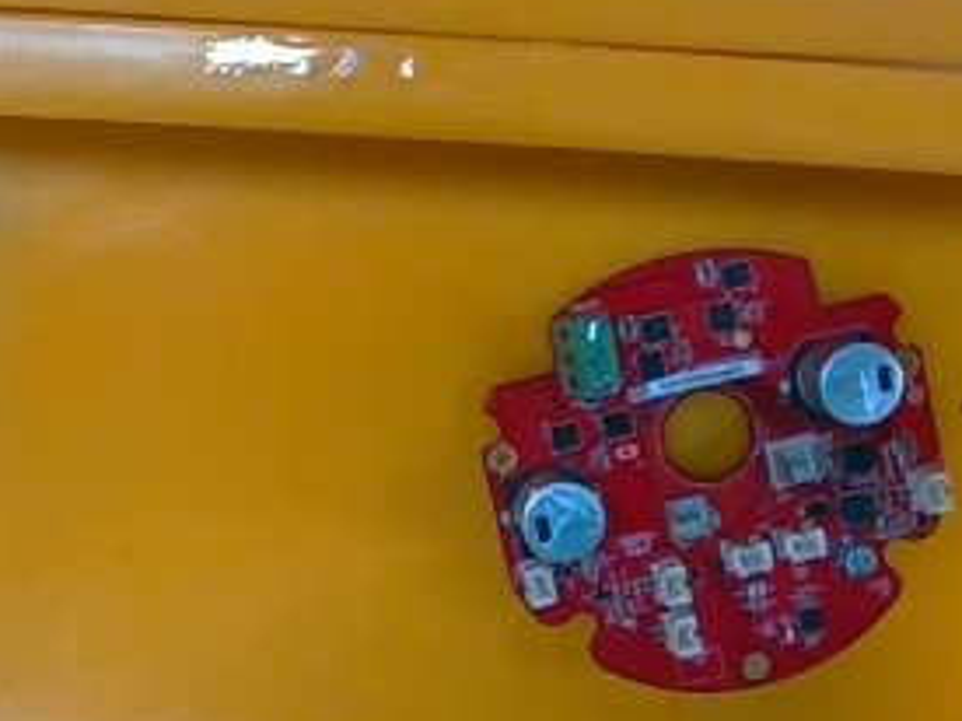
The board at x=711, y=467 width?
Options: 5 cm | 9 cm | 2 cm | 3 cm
9 cm
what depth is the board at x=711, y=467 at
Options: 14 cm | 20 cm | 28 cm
28 cm
